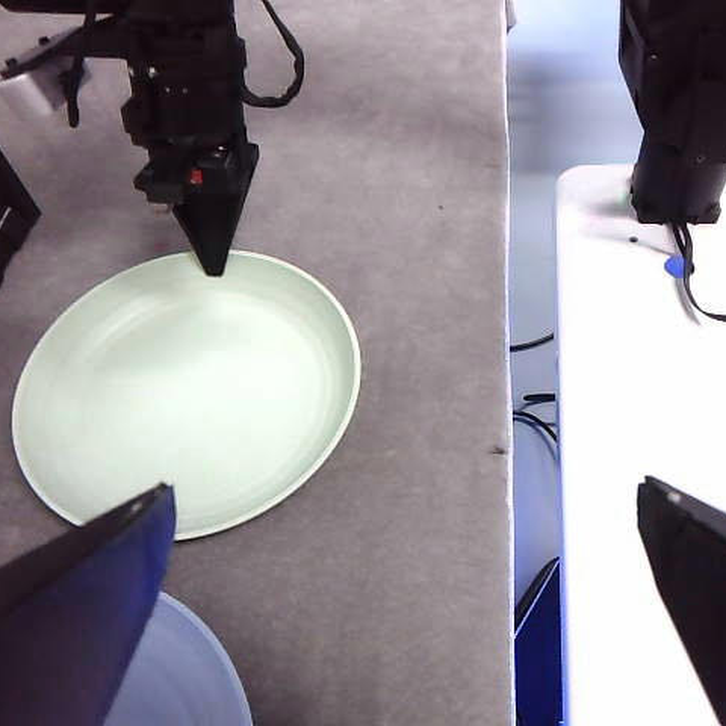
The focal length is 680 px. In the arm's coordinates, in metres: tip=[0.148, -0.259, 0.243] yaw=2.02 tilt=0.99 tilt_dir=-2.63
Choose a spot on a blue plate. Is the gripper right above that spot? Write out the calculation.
Blue plate: at (186, 682)
Spot straight below the gripper: (459, 717)
Gap right in the image: about -0.126 m
Gap up in the image: about 0.015 m
Image right, in the arm's axes = (cos(yaw), sin(yaw)) = (cos(2.02), sin(2.02)) = (-0.434, 0.901)
Image up, in the arm's axes = (-sin(yaw), cos(yaw)) = (-0.901, -0.434)
Move = gap right * image right + gap up * image up = -0.126 * (-0.434, 0.901) + 0.015 * (-0.901, -0.434) = (0.041, -0.120) m
Goal = tip + move = (0.148, -0.259) + (0.041, -0.120) = (0.189, -0.379) m
Distance to move = sqrt(0.041^2 + (-0.120)^2) = 0.127 m
Lined up (within 0.02 m)? 0.127 >= 0.02, so no
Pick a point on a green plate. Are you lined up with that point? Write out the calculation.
Green plate: at (186, 394)
Spot straight below the gripper: (459, 717)
Gap right in the image: about -0.158 m
Gap up in the image: about 0.182 m
Image right, in the arm's axes = (cos(yaw), sin(yaw)) = (cos(2.02), sin(2.02)) = (-0.434, 0.901)
Image up, in the arm's axes = (-sin(yaw), cos(yaw)) = (-0.901, -0.434)
Move = gap right * image right + gap up * image up = -0.158 * (-0.434, 0.901) + 0.182 * (-0.901, -0.434) = (-0.095, -0.221) m
Goal = tip + move = (0.148, -0.259) + (-0.095, -0.221) = (0.053, -0.480) m
Distance to move = sqrt((-0.095)^2 + (-0.221)^2) = 0.241 m
Lined up (within 0.02 m)? 0.241 >= 0.02, so no
